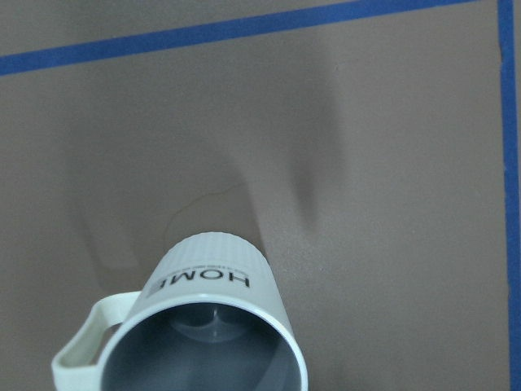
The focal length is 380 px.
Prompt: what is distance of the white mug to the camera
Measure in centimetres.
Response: 24.2 cm.

